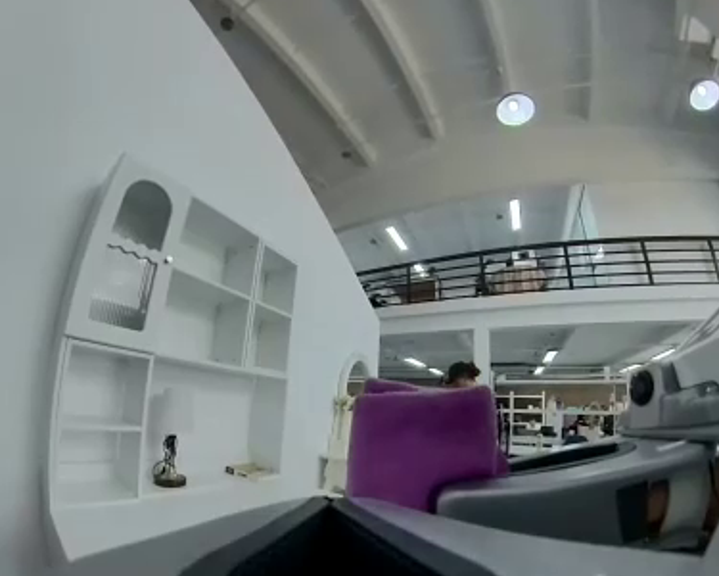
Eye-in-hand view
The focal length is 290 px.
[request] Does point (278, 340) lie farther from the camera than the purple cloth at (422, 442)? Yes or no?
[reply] Yes.
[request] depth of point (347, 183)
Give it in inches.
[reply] 243in.
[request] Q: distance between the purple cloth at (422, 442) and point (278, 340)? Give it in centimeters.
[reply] 142cm.
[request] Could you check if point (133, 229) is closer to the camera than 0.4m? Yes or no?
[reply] No.
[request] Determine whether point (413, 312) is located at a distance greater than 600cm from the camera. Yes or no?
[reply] No.
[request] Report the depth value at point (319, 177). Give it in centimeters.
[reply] 598cm.
